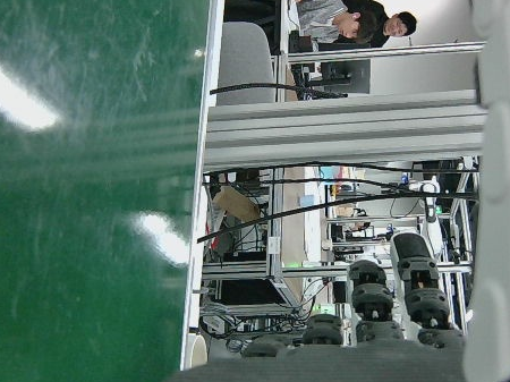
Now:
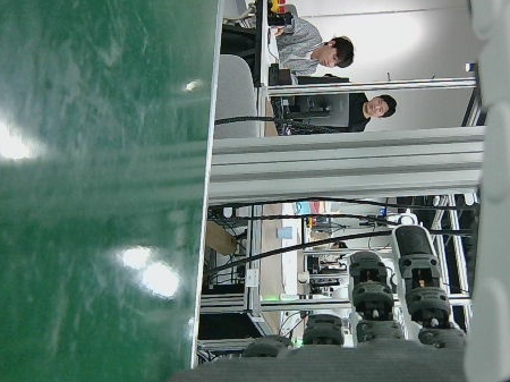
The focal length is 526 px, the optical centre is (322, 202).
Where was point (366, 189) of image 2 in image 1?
[365, 154]
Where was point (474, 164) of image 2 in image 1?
[473, 128]
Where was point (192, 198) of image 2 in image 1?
[184, 162]
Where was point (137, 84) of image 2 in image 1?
[118, 53]
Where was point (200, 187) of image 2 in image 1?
[196, 153]
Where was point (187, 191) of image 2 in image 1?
[178, 155]
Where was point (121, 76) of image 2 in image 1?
[100, 46]
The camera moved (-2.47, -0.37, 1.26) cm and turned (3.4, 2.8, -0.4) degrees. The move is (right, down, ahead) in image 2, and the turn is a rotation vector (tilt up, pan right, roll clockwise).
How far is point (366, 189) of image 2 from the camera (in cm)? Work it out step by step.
In image 1: (365, 154)
Lens distortion: small
With the camera's turn undone = (365, 154) rotated by (-3.4, -2.8, 0.4) degrees = (339, 186)
Disparity in x = 339 - 366 = -27 px
Pixels from centre = 339 - 322 = 17 px
Depth = (focal length × move right - pixels from centre × move ahead) / disparity = (526 × (-2.47) - 17 × 1.26) / (-27) = (-1299.22 - 21.42) / (-27) = -1320.64 / (-27) = 48.9 cm
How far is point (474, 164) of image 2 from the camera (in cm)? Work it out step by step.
In image 1: (473, 128)
Lens distortion: small
With the camera's turn undone = (473, 128) rotated by (-3.4, -2.8, 0.4) degrees = (445, 161)
Disparity in x = 445 - 474 = -29 px
Pixels from centre = 445 - 322 = 123 px
Depth = (focal length × move right - pixels from centre × move ahead) / disparity = (526 × (-2.47) - 123 × 1.26) / (-29) = (-1299.22 - 154.98) / (-29) = -1454.2 / (-29) = 50.1 cm
